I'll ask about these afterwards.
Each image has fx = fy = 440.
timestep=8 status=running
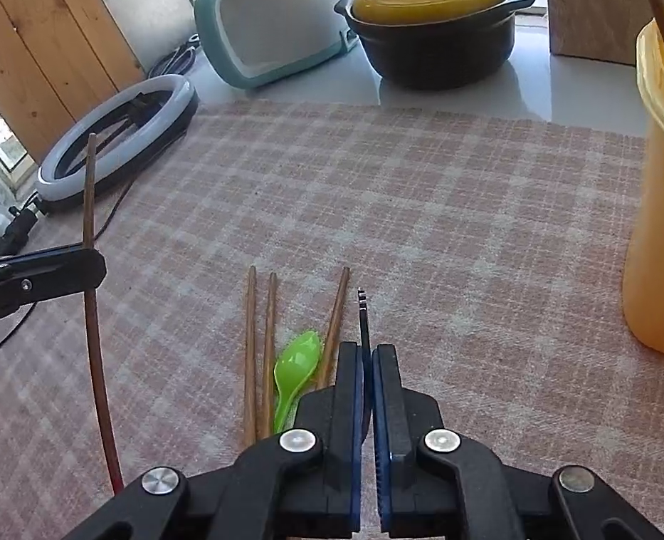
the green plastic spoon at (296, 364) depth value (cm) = 24.0
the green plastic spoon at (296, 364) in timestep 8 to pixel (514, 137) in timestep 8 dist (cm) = 22.8
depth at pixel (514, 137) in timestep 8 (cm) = 30.2
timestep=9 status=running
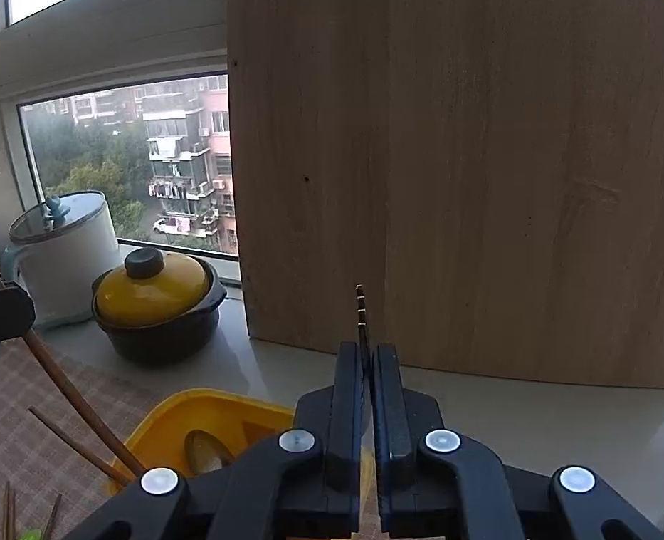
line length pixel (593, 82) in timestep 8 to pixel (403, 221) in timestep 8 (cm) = 23.4
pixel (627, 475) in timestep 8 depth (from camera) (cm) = 15.1
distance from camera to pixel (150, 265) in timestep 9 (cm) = 48.4
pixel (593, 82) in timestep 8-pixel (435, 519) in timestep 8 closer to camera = pixel (435, 519) in timestep 8
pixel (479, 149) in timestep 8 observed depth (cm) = 30.6
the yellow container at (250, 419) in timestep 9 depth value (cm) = 28.1
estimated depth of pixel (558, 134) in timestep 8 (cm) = 29.0
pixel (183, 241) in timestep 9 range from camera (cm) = 70.9
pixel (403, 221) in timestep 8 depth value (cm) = 28.7
